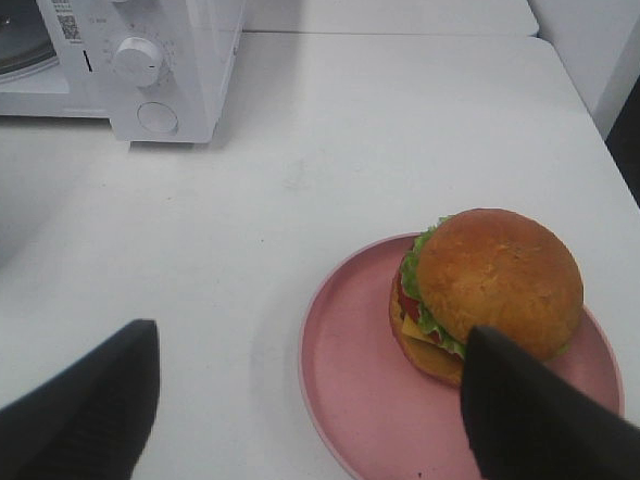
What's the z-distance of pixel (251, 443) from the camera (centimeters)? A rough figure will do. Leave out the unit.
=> 35
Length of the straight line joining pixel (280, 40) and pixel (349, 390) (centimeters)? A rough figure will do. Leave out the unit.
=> 47
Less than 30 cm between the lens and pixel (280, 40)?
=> no
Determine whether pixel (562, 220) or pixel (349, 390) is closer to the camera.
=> pixel (349, 390)
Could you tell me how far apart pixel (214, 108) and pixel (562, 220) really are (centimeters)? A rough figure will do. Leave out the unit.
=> 34
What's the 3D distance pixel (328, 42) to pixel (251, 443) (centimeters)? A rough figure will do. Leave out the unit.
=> 50
